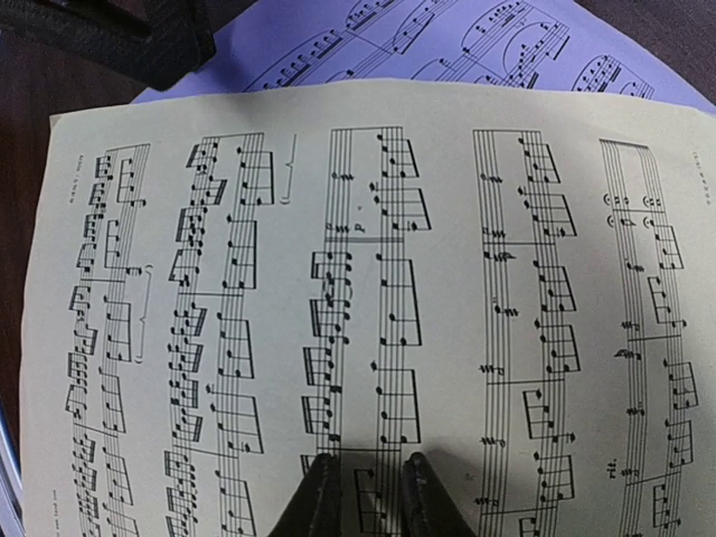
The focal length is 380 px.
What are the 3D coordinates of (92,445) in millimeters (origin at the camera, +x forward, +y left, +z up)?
(99, 95, -63)

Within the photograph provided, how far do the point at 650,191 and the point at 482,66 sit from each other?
0.077 m

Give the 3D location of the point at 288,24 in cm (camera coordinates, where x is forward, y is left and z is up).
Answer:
(13.8, 3.2, 10.4)

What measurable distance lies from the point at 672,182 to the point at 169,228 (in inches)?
7.13

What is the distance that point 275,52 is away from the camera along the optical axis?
0.134 meters

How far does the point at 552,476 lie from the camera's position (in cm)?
8.7

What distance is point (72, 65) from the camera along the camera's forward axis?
155 millimetres

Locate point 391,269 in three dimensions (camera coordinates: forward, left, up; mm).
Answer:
(107, -8, -1)

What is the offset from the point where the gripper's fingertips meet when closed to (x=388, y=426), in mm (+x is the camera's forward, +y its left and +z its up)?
(3, -5, 12)

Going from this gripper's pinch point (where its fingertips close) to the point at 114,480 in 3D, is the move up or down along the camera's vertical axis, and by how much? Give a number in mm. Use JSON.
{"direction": "down", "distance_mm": 19}

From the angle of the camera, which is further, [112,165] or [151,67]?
[112,165]

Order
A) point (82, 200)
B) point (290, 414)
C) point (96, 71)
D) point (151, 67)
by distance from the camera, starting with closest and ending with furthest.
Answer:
1. point (151, 67)
2. point (290, 414)
3. point (82, 200)
4. point (96, 71)

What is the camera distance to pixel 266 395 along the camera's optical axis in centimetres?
10.0

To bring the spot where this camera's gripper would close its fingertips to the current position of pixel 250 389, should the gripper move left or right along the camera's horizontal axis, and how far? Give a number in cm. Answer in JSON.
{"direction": "left", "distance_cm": 3.4}

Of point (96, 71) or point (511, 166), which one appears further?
point (96, 71)

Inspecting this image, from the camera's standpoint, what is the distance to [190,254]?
112mm

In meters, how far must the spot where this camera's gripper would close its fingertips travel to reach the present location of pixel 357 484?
0.006

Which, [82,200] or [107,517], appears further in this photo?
[82,200]

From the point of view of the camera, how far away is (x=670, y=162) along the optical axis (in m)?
0.108

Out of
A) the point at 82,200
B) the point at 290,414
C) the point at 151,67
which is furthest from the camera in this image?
the point at 82,200

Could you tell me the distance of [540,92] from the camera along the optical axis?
0.119 m

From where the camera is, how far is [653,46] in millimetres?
125

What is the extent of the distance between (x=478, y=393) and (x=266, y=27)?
162 mm

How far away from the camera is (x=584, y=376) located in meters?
0.094

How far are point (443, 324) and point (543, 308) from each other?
30 millimetres

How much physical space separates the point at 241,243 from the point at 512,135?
3.72 inches

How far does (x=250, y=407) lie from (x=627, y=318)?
0.379 feet
